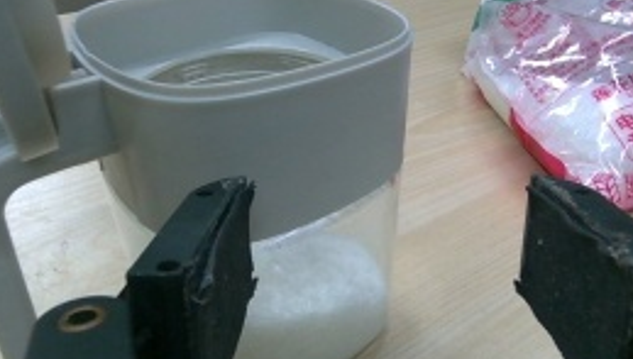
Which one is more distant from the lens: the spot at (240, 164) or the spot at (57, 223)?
The spot at (57, 223) is farther.

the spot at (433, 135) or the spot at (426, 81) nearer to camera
The spot at (433, 135), it seems.

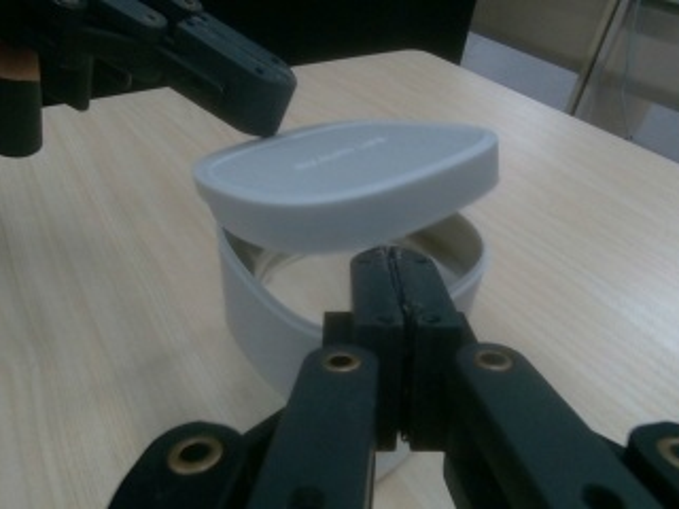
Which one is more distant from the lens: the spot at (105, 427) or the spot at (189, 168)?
The spot at (189, 168) is farther.

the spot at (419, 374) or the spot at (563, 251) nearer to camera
The spot at (419, 374), it seems.

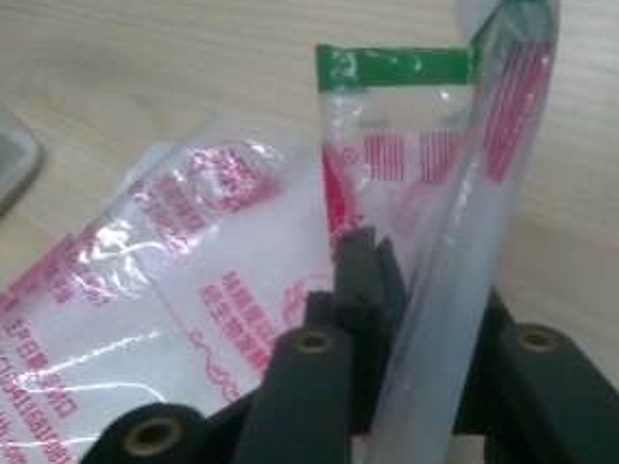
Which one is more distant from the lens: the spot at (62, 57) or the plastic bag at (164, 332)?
The spot at (62, 57) is farther.

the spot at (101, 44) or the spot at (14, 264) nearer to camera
The spot at (14, 264), it seems.

